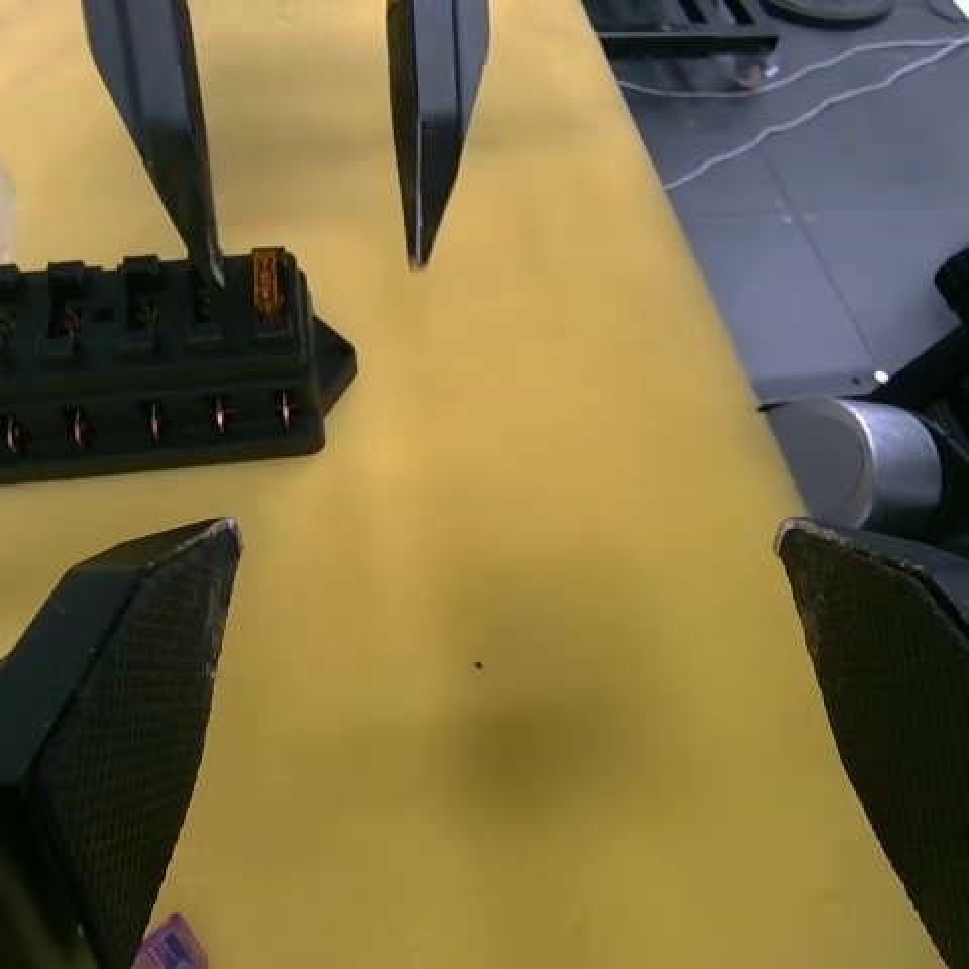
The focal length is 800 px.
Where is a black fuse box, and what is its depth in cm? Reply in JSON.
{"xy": [69, 368], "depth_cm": 16.6}
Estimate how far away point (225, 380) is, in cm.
17.4
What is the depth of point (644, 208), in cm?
24.7
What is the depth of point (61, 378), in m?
0.166
